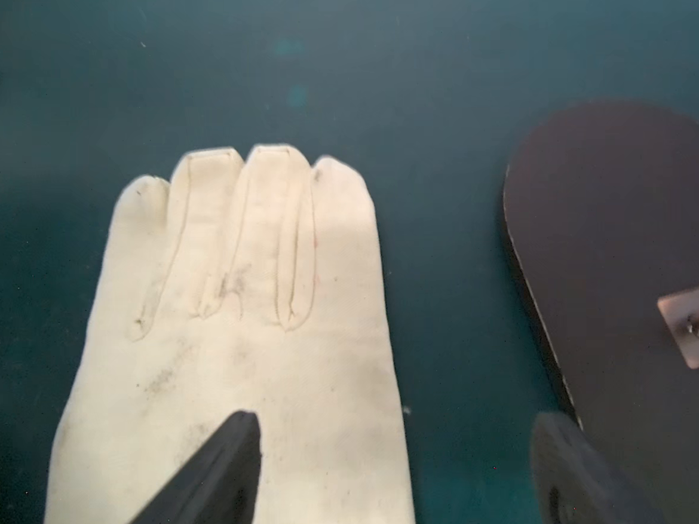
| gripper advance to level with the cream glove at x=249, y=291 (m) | 0.089 |
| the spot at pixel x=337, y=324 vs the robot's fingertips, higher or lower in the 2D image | higher |
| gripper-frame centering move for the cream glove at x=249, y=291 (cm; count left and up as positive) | 6.5, -2.7 |
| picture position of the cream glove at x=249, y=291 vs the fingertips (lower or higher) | higher |
